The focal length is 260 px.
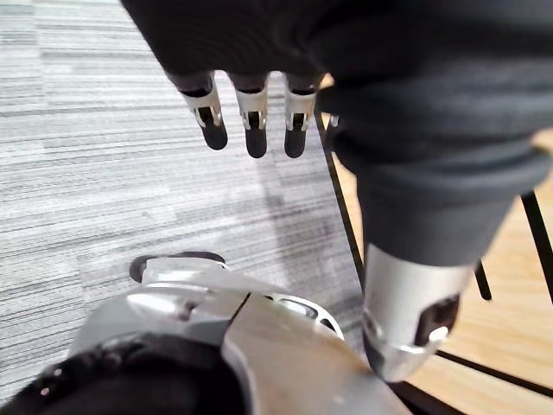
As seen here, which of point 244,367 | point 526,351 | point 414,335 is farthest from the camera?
point 526,351

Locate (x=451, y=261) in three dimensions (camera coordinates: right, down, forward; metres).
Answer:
(0.039, 0.011, 0.061)

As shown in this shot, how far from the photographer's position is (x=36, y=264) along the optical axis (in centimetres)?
48.8

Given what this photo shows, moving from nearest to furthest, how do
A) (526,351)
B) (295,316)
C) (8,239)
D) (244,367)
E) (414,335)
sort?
(414,335), (244,367), (295,316), (526,351), (8,239)

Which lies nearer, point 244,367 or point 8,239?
point 244,367

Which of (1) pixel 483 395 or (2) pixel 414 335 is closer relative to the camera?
(2) pixel 414 335

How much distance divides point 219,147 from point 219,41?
118 mm

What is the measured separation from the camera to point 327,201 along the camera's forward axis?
2.507 feet

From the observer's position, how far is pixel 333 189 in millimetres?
782

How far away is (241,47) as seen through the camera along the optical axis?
0.074 metres

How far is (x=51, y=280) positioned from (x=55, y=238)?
8.1cm

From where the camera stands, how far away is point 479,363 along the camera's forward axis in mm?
405

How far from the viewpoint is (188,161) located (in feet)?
2.049

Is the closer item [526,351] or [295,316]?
[295,316]

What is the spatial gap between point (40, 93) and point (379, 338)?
0.759 m

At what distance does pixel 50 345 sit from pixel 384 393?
62.2cm

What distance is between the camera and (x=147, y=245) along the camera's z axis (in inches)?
22.12

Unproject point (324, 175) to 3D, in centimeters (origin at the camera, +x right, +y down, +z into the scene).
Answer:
(12.0, -11.7, 77.4)

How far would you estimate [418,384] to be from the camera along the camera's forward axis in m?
0.530

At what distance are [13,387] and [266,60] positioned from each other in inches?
27.53

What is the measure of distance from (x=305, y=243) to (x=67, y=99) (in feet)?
2.066

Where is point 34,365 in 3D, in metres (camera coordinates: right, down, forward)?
(-0.453, 0.273, 0.465)

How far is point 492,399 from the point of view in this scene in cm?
39.5
